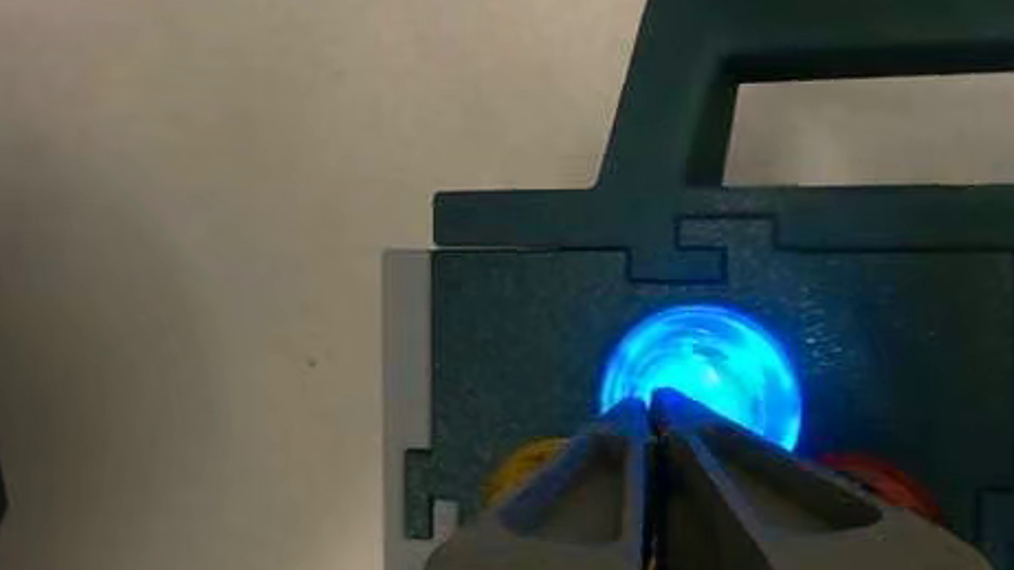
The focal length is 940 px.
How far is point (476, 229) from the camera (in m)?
0.169
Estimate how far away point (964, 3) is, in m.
0.146
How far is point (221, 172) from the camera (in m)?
0.287
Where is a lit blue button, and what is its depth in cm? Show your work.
Location: (707, 366)
Edge pixels: (614, 350), (800, 386)
Size in the image = sqrt((800 - 614)**2 + (386 - 350)**2) = 189 px
Actual size ~ 3.1 cm
Distance = focal length * actual size / size in the image = 940 * 3.1 / 189 = 15.4 cm
